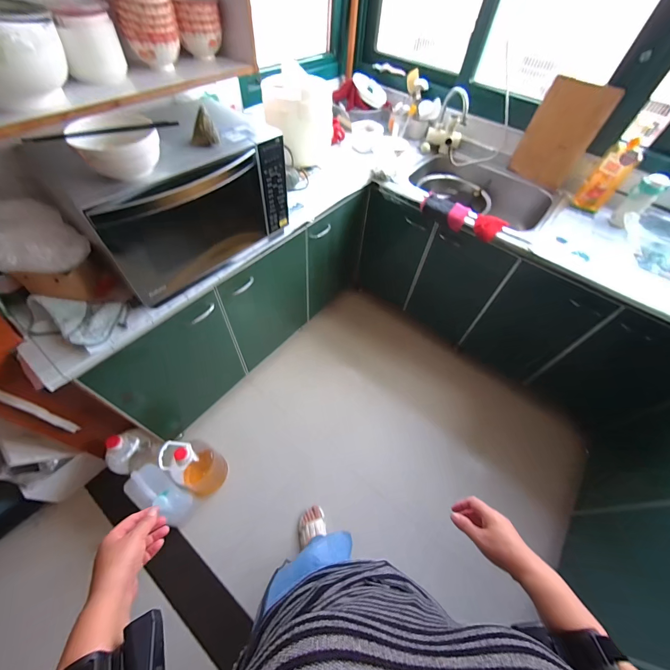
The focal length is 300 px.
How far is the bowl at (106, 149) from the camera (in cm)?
60.4
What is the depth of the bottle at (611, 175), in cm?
112.5
